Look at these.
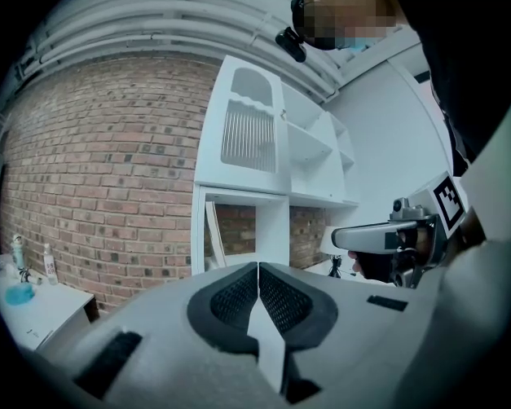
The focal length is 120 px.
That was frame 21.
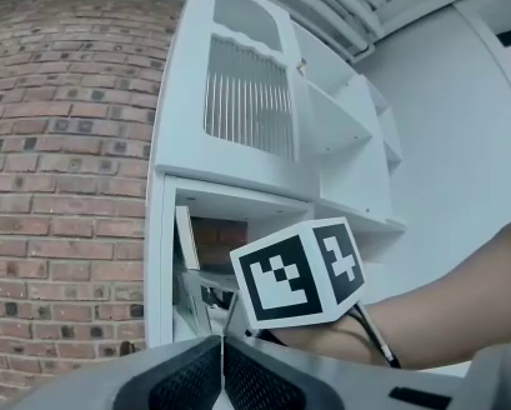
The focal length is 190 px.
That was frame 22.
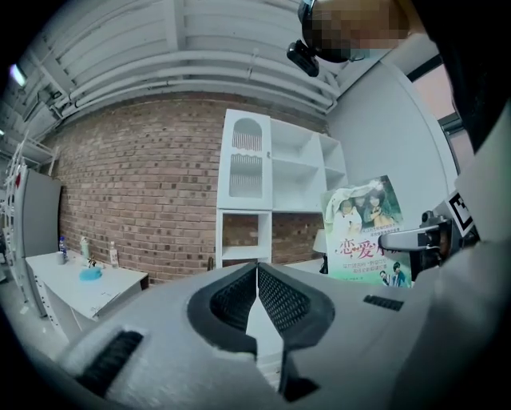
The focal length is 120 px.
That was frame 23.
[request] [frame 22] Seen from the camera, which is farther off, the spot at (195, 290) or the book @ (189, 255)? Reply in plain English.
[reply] The book @ (189, 255) is the more distant one.
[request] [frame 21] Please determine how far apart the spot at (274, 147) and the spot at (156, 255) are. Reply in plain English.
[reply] Roughly 66.7cm in a straight line.
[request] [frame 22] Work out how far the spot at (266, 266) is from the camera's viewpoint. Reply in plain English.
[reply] Maybe 12.5cm.
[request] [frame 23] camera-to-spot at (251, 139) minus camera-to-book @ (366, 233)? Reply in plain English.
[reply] The spot at (251, 139) is 52.2cm farther back.
